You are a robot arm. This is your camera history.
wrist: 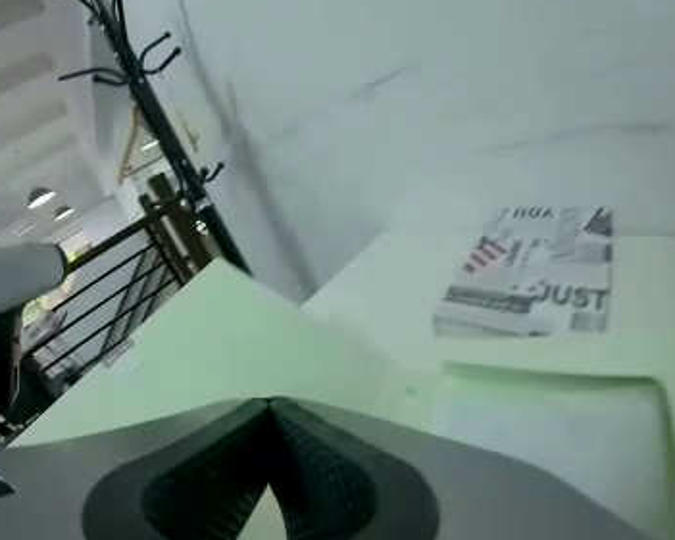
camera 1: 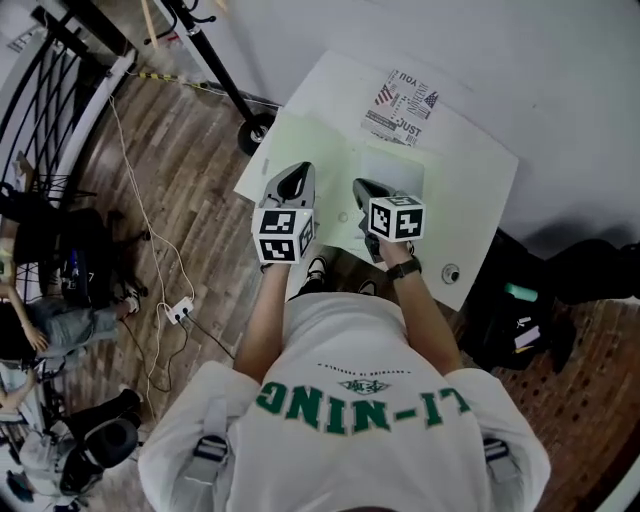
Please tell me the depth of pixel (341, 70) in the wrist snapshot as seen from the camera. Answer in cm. 48.2 centimetres
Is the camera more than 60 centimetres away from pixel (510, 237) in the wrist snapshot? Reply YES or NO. NO
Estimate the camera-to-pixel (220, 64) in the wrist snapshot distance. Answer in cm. 65.8 centimetres
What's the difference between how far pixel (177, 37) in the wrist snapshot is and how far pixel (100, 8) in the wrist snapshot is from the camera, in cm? 25.1 centimetres
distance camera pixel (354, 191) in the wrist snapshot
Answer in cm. 65.3 centimetres
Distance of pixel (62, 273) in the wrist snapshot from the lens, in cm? 10.1 centimetres
